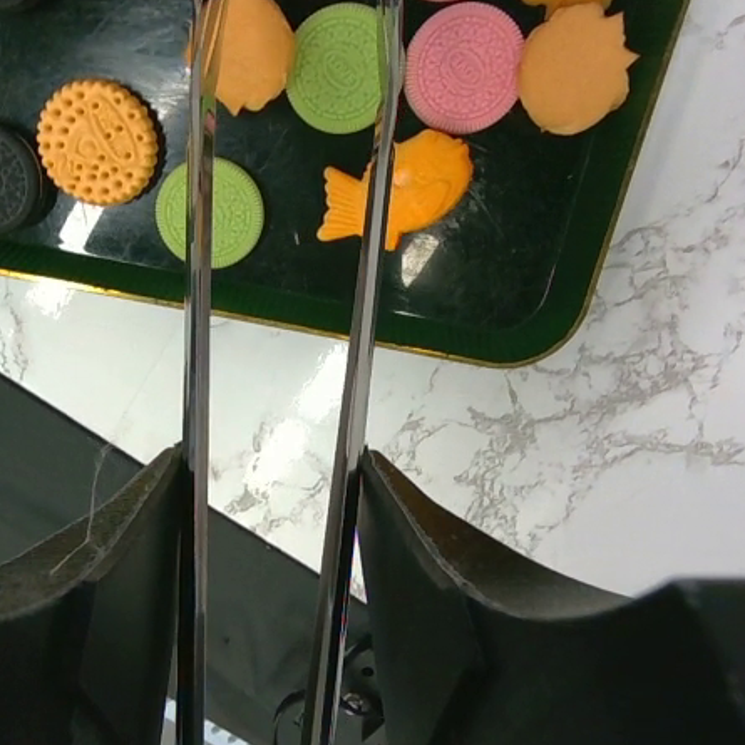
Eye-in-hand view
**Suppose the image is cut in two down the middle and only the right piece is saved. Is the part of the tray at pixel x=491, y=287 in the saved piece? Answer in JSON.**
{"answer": "yes"}

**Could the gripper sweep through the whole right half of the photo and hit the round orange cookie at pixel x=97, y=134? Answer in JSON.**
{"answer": "no"}

